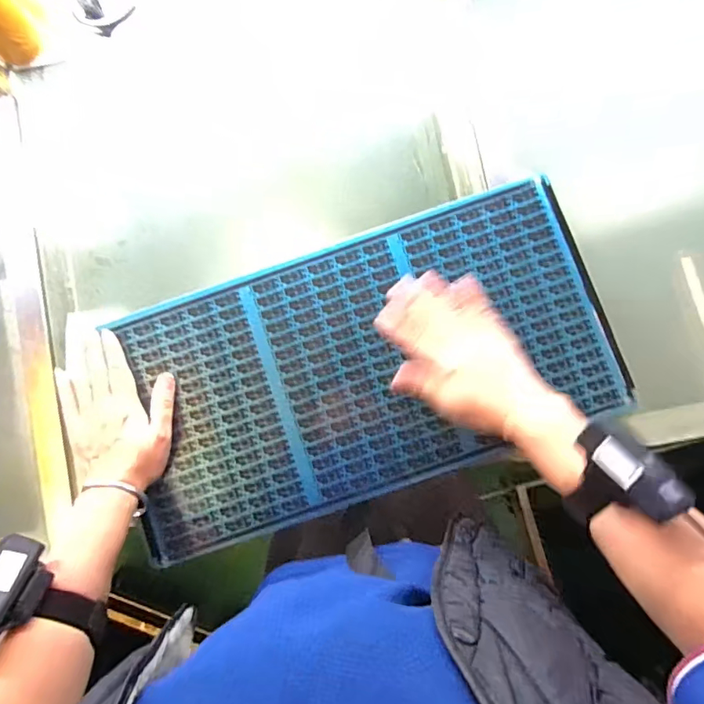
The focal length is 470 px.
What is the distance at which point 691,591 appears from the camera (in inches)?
12.24

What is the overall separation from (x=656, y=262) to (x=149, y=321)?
3.447 ft

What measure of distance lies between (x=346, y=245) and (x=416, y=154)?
0.400 feet

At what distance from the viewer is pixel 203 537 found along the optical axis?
47.7 centimetres

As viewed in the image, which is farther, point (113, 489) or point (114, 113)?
point (114, 113)

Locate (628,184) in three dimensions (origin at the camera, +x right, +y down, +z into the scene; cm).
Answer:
(58.6, -36.1, 100.1)

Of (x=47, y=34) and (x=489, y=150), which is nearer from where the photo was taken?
(x=47, y=34)

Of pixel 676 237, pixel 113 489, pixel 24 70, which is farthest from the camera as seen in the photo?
pixel 676 237

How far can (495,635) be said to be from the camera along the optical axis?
22.9 centimetres

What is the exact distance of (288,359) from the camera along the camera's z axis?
0.476 m

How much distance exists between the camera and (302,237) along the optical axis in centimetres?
58.5

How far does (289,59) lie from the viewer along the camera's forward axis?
1.698 ft

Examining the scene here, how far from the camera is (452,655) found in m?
0.214

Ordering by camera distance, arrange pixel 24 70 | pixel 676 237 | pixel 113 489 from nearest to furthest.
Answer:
pixel 113 489, pixel 24 70, pixel 676 237

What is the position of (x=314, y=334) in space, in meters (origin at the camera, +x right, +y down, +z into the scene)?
(-0.039, -0.020, 0.476)

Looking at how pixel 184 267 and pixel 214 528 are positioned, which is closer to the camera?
pixel 214 528

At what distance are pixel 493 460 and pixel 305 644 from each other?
0.289m

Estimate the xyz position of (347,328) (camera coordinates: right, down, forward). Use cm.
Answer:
(-0.5, -2.7, 47.5)

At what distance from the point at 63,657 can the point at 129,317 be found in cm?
28.7

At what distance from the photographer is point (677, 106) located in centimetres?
87.5

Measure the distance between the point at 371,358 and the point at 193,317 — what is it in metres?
0.189

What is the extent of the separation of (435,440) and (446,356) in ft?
0.296

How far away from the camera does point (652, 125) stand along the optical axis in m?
0.917
